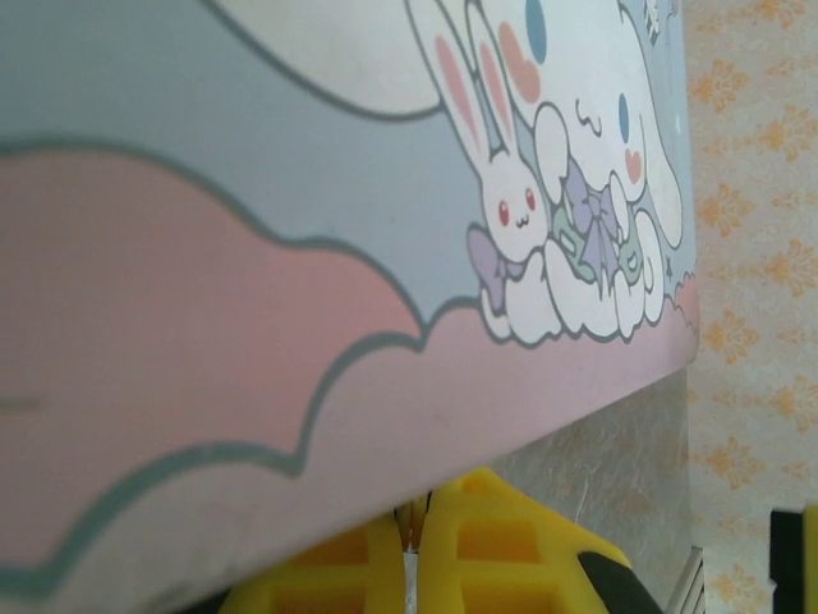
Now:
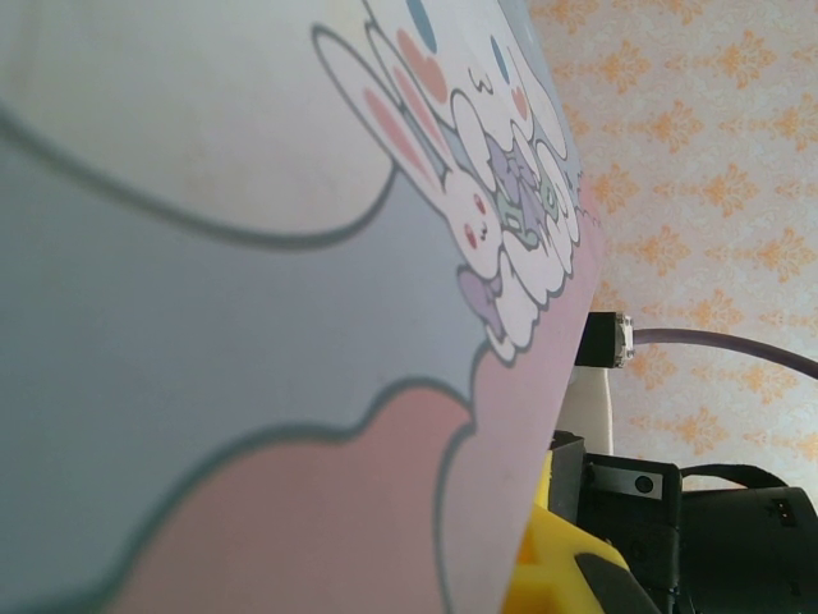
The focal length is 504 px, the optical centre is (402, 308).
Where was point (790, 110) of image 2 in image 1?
out of view
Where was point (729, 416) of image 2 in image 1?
out of view
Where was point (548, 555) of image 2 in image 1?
on the gripper
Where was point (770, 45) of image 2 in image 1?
out of view
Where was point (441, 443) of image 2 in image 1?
moved
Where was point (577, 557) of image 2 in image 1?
on the gripper
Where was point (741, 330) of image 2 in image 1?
out of view
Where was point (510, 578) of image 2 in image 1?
moved
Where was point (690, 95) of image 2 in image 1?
out of view
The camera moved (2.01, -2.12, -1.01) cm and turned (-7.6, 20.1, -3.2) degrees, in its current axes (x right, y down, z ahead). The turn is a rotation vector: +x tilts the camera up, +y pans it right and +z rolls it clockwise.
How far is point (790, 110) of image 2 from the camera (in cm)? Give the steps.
In image 1: out of view, so can't triangulate
Depth ≈ 54.1 cm
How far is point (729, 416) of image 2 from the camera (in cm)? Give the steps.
In image 1: out of view, so can't triangulate
Depth ≈ 58.5 cm
